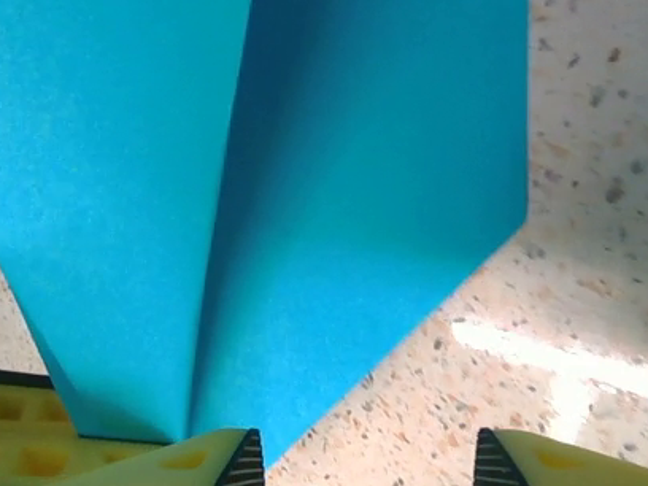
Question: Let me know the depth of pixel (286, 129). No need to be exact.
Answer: 115 millimeters.

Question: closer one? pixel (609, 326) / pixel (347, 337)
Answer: Pixel (609, 326).

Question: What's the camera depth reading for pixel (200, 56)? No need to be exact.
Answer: 105 millimeters.

